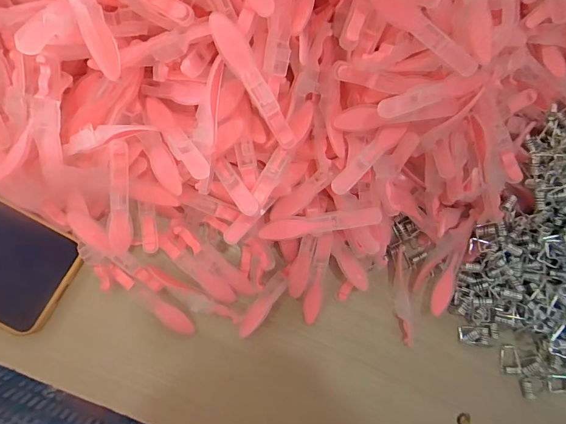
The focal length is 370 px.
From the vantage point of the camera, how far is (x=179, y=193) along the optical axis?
23.8 cm

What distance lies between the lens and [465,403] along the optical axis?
12.21 inches

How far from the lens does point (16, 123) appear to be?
235 millimetres

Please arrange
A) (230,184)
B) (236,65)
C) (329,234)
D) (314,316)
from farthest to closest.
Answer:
(314,316) > (329,234) > (230,184) > (236,65)

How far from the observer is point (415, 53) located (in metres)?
0.223

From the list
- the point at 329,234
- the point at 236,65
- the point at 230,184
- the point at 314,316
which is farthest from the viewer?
the point at 314,316

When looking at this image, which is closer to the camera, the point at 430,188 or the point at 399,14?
the point at 399,14

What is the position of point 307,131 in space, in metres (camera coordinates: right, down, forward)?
(0.015, -0.050, 0.232)

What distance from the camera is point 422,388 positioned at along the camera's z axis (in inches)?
12.01

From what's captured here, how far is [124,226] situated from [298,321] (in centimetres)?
14.6

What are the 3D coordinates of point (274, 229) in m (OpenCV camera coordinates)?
(-0.006, 0.012, 0.249)

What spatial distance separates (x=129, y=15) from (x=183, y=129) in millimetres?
70

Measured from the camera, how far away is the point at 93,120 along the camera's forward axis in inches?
9.29

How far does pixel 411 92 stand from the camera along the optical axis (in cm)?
21.7

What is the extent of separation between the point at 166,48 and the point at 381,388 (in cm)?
29.0

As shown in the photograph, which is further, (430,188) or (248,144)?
(430,188)

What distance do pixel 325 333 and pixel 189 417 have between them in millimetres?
119

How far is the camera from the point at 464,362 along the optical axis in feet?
1.009

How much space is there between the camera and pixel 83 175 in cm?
23.4

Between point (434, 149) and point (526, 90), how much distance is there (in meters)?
0.087

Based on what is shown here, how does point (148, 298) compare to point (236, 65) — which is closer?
point (236, 65)

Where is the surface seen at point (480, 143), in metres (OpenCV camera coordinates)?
(0.136, -0.048, 0.256)

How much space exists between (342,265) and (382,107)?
123mm
